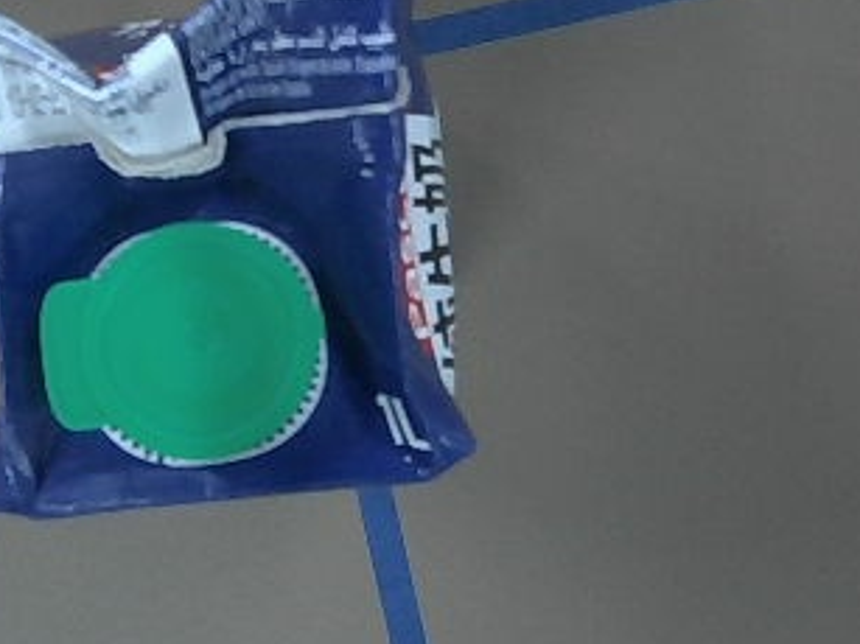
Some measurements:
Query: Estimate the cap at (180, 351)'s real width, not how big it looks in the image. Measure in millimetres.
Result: Best guess: 37 mm.
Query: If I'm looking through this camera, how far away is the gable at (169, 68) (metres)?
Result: 0.162 m.
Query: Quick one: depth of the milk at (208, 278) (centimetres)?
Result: It's about 16.9 cm away.
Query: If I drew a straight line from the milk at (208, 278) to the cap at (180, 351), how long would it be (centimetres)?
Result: They're about 1.0 cm apart.
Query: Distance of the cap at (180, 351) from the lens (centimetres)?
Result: The camera is 16.8 cm from the cap at (180, 351).
